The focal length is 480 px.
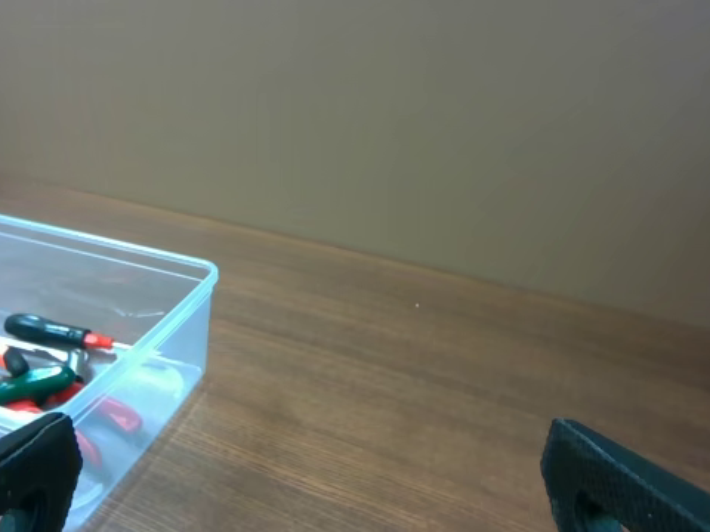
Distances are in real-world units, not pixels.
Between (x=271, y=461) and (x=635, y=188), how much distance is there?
18.79 inches

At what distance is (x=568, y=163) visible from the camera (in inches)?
21.80

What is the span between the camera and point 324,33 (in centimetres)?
56.0

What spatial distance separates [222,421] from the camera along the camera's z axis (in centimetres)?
35.1

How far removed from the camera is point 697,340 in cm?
56.0

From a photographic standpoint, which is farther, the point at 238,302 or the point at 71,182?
the point at 71,182

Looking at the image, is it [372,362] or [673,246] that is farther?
[673,246]

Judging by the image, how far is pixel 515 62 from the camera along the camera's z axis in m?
0.526

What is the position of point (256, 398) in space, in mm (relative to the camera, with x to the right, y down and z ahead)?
(-79, 106, 380)

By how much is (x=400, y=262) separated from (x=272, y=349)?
26.3 centimetres

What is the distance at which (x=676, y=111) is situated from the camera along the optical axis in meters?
0.510

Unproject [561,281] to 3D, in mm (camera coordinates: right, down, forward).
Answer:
(251, 19, 612)

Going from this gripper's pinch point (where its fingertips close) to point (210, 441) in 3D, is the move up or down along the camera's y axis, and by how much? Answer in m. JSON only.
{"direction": "down", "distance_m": 0.091}

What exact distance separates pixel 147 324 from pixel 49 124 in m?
0.521

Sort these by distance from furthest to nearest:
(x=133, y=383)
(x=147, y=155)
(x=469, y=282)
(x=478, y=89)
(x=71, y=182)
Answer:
(x=71, y=182) → (x=147, y=155) → (x=469, y=282) → (x=478, y=89) → (x=133, y=383)

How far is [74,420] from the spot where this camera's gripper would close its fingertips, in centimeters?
17.2

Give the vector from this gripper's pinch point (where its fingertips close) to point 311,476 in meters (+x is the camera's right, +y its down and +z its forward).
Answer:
(-0.021, 0.107, 0.226)

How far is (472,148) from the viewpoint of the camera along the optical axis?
57.3cm

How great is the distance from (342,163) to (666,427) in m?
0.432

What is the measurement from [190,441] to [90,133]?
573 mm

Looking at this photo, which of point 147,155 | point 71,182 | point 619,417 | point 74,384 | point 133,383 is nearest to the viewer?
point 133,383

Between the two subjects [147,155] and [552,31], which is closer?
[552,31]

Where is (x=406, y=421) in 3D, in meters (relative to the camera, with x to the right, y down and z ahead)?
(0.039, 0.122, 0.381)

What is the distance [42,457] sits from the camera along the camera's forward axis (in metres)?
0.078

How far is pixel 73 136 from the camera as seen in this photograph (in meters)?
0.713

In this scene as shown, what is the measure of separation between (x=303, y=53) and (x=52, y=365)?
439mm

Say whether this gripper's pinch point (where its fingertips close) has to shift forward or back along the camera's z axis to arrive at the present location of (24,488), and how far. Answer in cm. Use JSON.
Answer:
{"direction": "back", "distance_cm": 2.2}
